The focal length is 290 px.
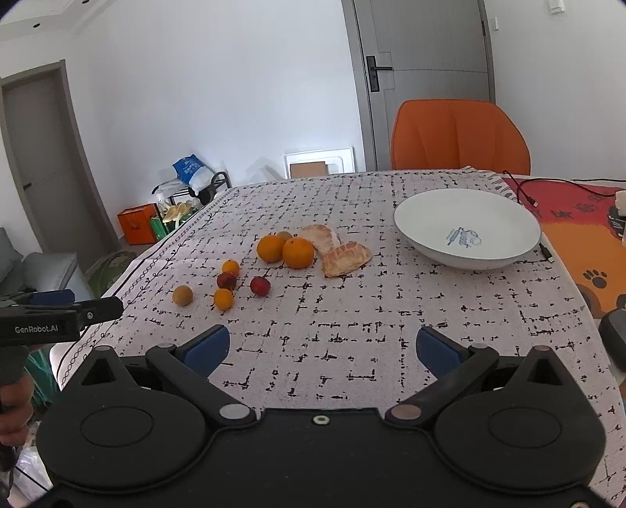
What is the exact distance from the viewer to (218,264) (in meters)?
0.419

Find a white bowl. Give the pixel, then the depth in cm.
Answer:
(466, 231), 38.4 cm

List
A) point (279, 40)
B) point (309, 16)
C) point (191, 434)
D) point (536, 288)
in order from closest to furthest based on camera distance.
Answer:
1. point (191, 434)
2. point (536, 288)
3. point (309, 16)
4. point (279, 40)

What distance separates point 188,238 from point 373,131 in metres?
1.517

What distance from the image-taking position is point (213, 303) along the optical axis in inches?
13.61

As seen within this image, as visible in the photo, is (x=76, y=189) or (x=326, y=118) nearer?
(x=326, y=118)

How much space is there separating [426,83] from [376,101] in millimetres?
339

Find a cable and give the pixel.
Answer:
(526, 195)

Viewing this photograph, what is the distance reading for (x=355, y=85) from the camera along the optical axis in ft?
5.062

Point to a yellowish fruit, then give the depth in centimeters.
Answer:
(182, 295), 34.0 centimeters

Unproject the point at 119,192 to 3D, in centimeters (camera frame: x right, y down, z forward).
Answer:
(-196.1, -64.2, 228.2)

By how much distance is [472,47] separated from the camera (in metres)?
1.246

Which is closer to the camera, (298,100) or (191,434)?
(191,434)

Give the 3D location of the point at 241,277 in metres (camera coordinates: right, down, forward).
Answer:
(-0.108, 0.025, 0.385)

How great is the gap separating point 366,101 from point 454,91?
0.566 meters

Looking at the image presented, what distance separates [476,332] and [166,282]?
1.347ft

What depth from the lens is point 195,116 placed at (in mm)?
1818

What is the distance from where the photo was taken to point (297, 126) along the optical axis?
1.766 m

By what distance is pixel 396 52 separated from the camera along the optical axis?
1.381 metres

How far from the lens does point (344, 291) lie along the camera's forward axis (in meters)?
0.328

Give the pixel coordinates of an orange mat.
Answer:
(579, 235)
